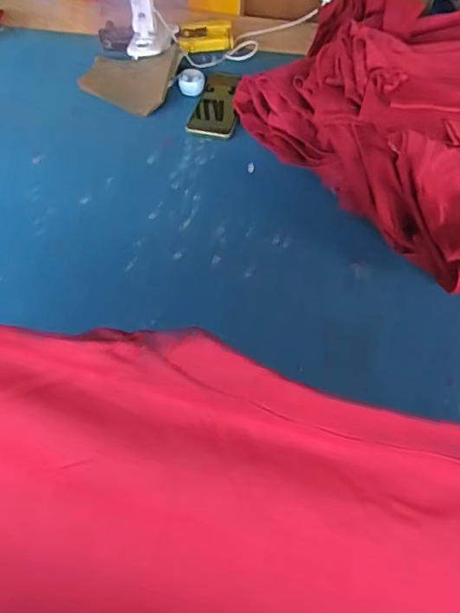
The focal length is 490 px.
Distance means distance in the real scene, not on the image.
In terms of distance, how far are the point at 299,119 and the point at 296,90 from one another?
0.04 m

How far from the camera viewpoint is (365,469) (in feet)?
0.67

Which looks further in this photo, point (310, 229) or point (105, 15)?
point (105, 15)

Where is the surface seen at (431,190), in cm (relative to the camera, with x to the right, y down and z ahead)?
(25.1, -14.5, 61.4)

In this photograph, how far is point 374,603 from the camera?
0.706 ft

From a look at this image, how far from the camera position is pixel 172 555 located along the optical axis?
22.5cm

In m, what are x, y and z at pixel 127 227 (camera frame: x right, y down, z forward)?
(-0.148, -0.113, 0.696)

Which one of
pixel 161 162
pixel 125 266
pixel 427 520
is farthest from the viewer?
pixel 161 162

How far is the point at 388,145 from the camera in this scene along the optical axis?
64.6cm

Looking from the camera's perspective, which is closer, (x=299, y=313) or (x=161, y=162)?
(x=299, y=313)

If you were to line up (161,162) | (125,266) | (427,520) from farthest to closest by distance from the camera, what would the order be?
1. (161,162)
2. (125,266)
3. (427,520)

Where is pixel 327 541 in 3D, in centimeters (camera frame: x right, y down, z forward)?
(4.3, 10.4, 21.1)

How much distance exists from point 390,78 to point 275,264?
295mm

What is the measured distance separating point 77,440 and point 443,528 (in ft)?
0.53

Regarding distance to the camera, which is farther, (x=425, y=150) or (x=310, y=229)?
(x=310, y=229)

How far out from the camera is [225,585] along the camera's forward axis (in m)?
0.23

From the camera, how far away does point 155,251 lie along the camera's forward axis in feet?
2.22

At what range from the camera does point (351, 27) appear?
2.338ft

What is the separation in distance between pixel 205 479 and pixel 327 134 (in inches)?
24.53

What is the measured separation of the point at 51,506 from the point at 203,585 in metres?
0.08

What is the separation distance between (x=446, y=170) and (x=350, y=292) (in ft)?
0.61

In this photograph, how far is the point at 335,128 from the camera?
0.68 m

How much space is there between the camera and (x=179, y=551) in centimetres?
22.4
